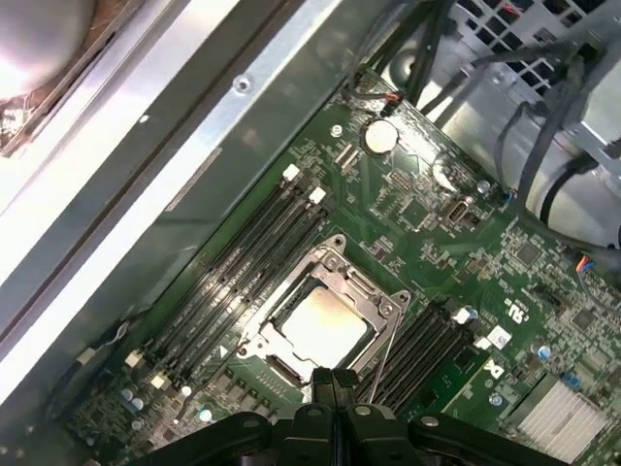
closest between the spot at pixel [457, 167] and the spot at pixel [366, 417]	spot at pixel [366, 417]
true distance the spot at pixel [354, 255] to the spot at pixel [266, 264] (inches)	2
the spot at pixel [266, 264] depth value (inches)	10
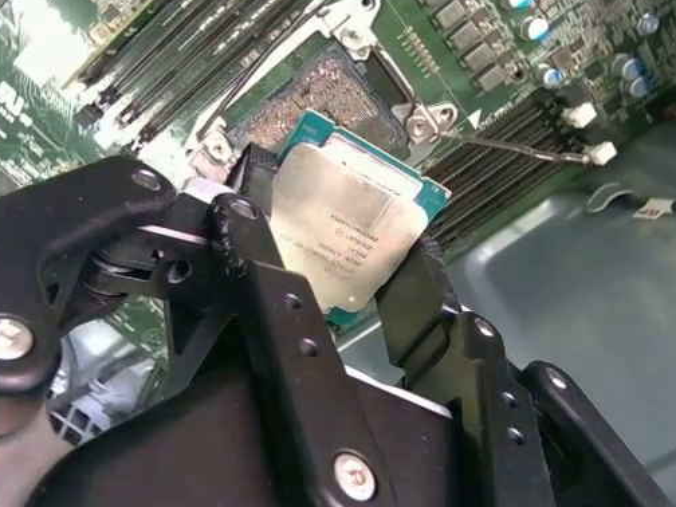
closest between the spot at pixel [588, 30] and the spot at pixel [307, 136]	spot at pixel [307, 136]
true distance the spot at pixel [386, 238] to the spot at pixel [538, 467] (inches)	3
the spot at pixel [565, 36] depth value (inches)	9
